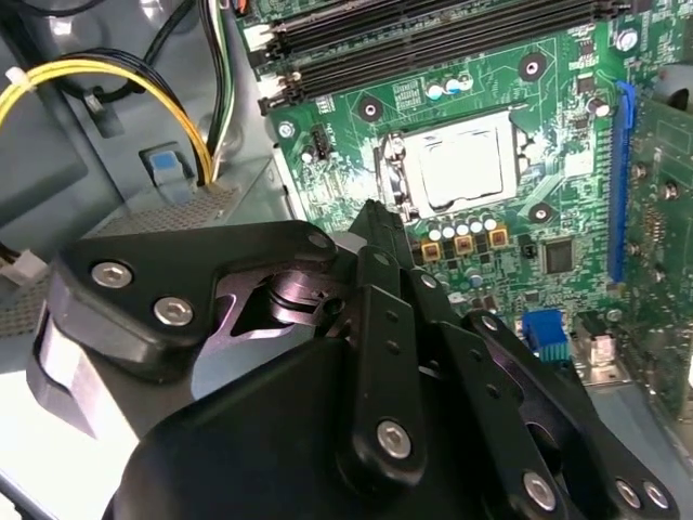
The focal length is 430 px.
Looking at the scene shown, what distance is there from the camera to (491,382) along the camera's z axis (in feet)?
0.29

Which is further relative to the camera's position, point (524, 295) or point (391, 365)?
point (524, 295)

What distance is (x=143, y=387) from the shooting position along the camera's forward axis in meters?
0.07

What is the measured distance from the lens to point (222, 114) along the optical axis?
0.21m

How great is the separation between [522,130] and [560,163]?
0.091 feet

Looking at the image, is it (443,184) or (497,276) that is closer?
(443,184)

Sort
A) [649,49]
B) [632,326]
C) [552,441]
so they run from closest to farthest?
[552,441], [649,49], [632,326]

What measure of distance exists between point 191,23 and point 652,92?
210mm

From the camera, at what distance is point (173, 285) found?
0.08 meters

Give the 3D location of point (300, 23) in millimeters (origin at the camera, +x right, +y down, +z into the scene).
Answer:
(-19, -100, 182)

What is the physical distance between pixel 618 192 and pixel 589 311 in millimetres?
83

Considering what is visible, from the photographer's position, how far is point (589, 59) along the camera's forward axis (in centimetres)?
18.8

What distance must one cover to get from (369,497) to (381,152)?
182mm

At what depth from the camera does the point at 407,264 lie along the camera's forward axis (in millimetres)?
135

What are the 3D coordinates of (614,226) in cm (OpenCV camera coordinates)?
(14.1, -1.6, 22.2)

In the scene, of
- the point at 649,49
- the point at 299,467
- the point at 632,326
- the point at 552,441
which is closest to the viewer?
the point at 299,467

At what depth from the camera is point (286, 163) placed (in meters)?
0.23

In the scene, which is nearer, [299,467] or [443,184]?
[299,467]

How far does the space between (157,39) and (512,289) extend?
0.771ft

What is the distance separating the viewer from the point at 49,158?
0.21 m

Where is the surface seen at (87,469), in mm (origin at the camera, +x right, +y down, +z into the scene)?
(-85, 70, 139)

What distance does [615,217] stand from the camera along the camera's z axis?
0.716 feet

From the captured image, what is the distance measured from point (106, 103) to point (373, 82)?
14.4 centimetres
